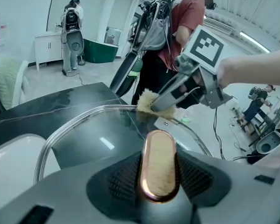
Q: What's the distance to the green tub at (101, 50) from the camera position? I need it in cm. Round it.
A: Approximately 225 centimetres.
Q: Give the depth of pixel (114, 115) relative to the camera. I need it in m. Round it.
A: Approximately 0.20 metres.
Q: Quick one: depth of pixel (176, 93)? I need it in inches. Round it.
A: Approximately 6 inches.
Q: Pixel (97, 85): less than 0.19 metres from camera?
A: Nope.
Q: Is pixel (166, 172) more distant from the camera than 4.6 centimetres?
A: Yep.
